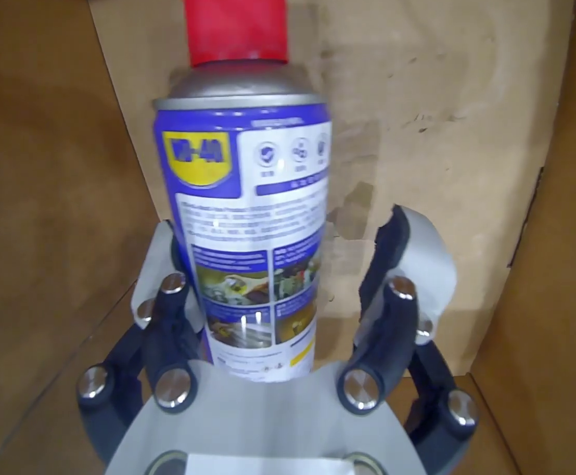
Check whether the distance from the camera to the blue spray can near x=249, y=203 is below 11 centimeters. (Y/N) Y
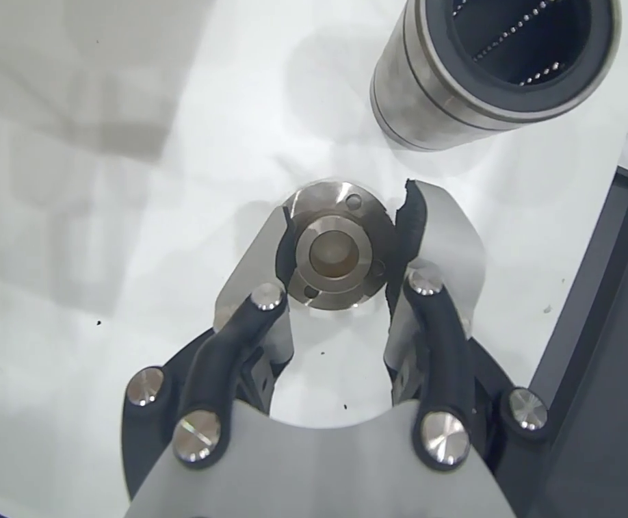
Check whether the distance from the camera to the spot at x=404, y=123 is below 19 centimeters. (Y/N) Y
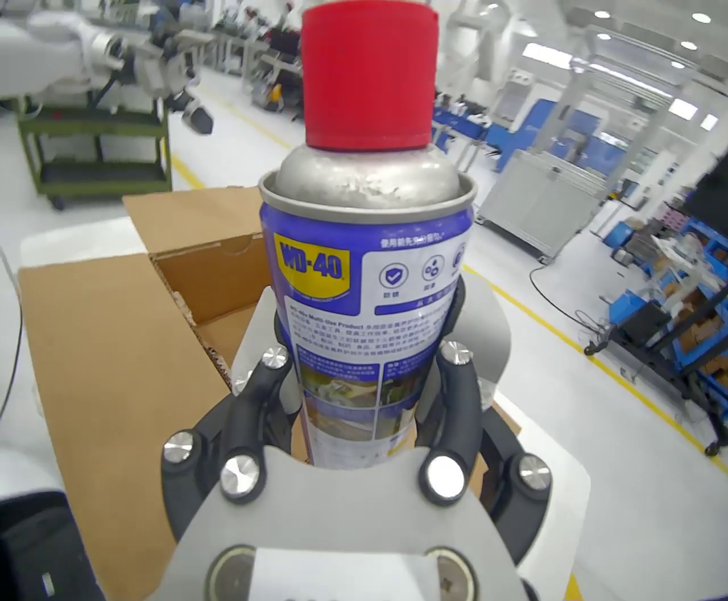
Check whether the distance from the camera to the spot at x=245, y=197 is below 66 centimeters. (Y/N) Y
